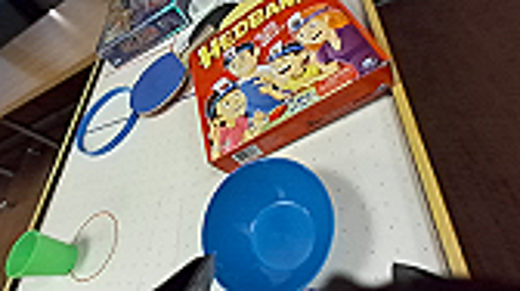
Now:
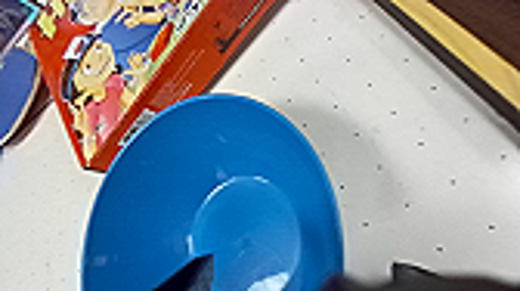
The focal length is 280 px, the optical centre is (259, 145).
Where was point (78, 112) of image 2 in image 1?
[214, 128]
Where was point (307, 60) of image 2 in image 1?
[355, 153]
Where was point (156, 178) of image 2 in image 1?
[250, 186]
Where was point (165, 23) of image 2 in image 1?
[283, 102]
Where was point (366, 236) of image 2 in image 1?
[347, 260]
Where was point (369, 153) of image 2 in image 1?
[366, 219]
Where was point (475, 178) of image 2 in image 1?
[409, 253]
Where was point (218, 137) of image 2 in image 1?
[290, 179]
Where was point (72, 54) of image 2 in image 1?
[218, 88]
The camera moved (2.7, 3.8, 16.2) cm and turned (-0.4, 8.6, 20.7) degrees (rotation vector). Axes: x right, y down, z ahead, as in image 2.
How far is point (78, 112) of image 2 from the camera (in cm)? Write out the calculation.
Same point in image 1: (214, 128)
Lens distortion: small
Without the rotation = (214, 128) rotated by (0.4, -8.6, -20.7) degrees = (167, 151)
Disparity in x = 167 - 78 = 89 px
Pixels from centre = 167 - 259 = -92 px
Depth = (focal length · move right - pixels from centre · move ahead) / disparity = (280 · 2.7 - (-92) · 16.2) / 89 = (756 - (-1490.4)) / 89 = 2246.4 / 89 = 25.2 cm
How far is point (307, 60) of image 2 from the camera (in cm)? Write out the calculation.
Same point in image 1: (355, 153)
Lens distortion: small
Without the rotation = (355, 153) rotated by (0.4, -8.6, -20.7) degrees = (307, 125)
Disparity in y = 125 - 60 = 65 px
Pixels from centre = 125 - 145 = -20 px
Depth = (focal length · move down - pixels from centre · move ahead) / disparity = (280 · 3.8 - (-20) · 16.2) / 65 = (1064 - (-324)) / 65 = 1388 / 65 = 21.4 cm
